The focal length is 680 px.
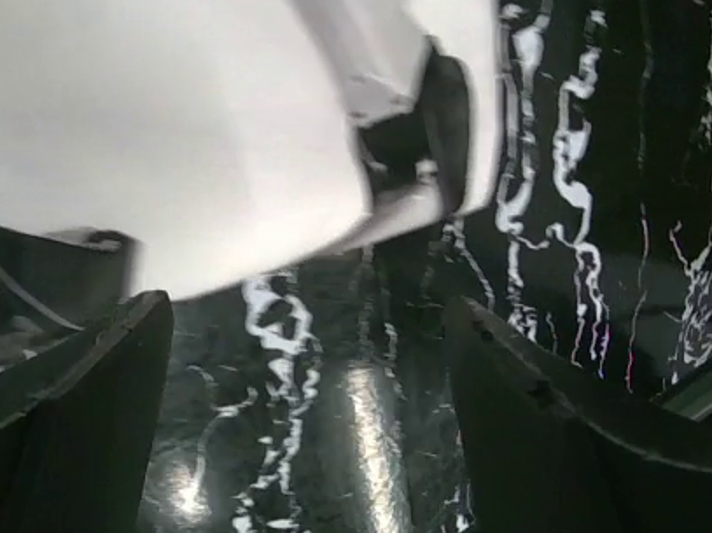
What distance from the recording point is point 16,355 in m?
0.20

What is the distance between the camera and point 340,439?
31.2 centimetres

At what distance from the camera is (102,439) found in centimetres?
10.3

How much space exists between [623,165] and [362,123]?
0.639 ft

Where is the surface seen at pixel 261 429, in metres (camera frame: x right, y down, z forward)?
(-0.039, 0.067, 0.283)

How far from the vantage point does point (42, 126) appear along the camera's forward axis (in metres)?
0.17

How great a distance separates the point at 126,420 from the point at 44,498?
3.4 cm

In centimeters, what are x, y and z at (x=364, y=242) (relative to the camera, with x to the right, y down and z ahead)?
(0.3, -0.9, 25.5)

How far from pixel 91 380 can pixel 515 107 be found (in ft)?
0.82

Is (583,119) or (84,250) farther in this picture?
(583,119)

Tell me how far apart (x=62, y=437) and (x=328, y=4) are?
0.16 meters

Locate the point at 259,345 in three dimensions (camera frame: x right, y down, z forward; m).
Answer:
(-0.038, 0.031, 0.269)

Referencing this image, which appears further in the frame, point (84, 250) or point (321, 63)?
point (321, 63)

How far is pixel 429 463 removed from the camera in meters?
0.35

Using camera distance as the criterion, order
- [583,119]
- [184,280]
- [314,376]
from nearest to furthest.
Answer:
[184,280]
[314,376]
[583,119]

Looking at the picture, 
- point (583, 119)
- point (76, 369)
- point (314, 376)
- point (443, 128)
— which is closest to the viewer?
point (76, 369)

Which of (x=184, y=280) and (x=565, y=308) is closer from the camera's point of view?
(x=184, y=280)

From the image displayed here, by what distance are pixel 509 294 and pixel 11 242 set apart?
23.8cm

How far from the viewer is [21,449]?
7.5 centimetres

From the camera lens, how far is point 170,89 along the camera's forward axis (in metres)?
0.19

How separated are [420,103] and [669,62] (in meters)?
0.19

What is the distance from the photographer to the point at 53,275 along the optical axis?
0.621 ft

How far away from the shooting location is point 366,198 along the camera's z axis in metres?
0.23
